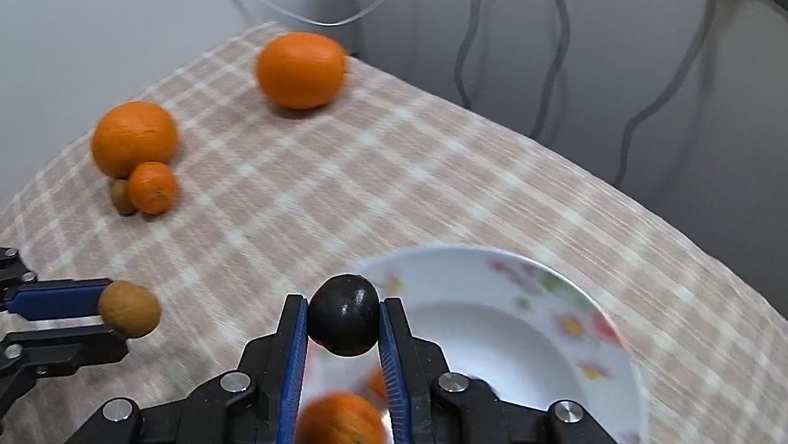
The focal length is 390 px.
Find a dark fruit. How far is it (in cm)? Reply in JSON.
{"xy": [344, 314], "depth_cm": 11.1}
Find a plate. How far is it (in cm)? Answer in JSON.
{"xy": [631, 379], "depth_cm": 12.1}
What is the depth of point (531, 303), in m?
0.163
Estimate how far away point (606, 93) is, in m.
0.333
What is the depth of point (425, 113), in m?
0.289
